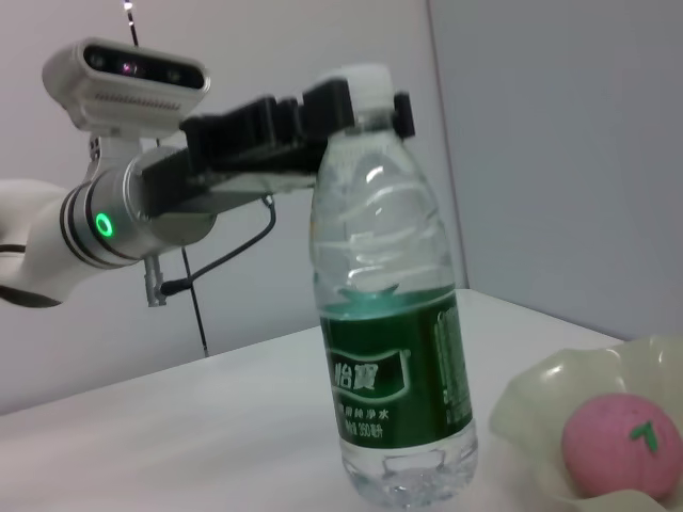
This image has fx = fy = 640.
nearest to cam (the peach near (x=622, y=445)|point (x=581, y=345)):
peach near (x=622, y=445)
point (x=593, y=35) z distance from camera (meters):
0.576
point (x=9, y=163) depth from viewpoint (meters):
0.706
point (x=617, y=153) compared to point (x=380, y=19), nearer:
point (x=617, y=153)
